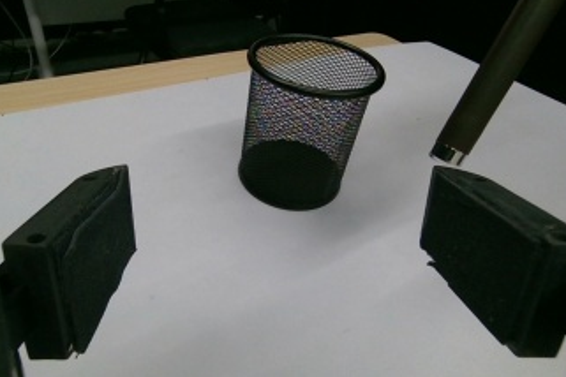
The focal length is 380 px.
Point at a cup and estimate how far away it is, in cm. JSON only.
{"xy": [318, 76], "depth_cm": 29.6}
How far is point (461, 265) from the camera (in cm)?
8.8
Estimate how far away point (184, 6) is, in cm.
125.1
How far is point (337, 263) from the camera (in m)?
0.25
